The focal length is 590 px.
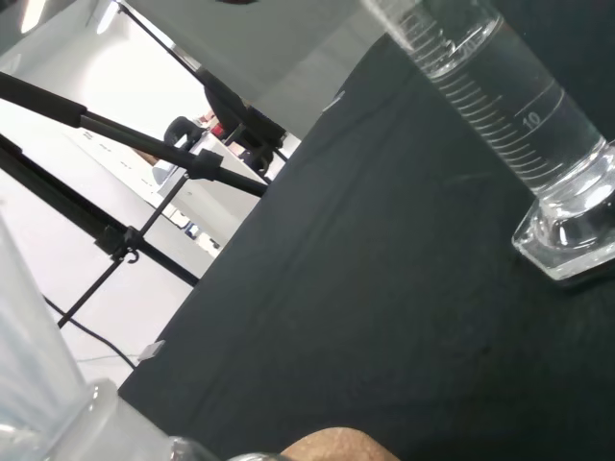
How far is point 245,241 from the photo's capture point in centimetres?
58.4

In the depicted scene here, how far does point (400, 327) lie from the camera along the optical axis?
0.779ft

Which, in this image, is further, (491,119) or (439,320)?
(439,320)

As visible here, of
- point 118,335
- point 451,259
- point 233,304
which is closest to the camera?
point 451,259

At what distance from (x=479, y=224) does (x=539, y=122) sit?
8.2cm

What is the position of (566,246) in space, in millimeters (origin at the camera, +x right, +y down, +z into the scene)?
(80, 5, 184)

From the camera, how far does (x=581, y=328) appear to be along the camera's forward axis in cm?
16.3

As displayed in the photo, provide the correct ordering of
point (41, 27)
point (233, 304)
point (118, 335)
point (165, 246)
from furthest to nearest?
point (41, 27)
point (165, 246)
point (118, 335)
point (233, 304)

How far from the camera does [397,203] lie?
0.341 metres

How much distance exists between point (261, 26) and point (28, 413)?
163.5 cm

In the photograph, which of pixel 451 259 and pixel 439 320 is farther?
pixel 451 259

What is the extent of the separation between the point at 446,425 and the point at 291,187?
440 mm

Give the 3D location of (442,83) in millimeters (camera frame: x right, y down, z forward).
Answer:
(39, -43, 172)

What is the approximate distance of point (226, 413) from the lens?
31.4 cm

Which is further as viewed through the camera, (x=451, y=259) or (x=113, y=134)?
(x=113, y=134)

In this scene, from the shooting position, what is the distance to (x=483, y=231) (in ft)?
0.790

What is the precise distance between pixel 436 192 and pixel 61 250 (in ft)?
6.693

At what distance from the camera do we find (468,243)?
24.4 cm

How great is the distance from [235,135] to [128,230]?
2618 mm

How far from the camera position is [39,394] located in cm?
11.8

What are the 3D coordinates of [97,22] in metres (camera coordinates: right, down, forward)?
(-2.363, -2.333, 6.598)

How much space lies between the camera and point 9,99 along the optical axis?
699 mm

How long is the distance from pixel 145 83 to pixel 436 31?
22.695 feet
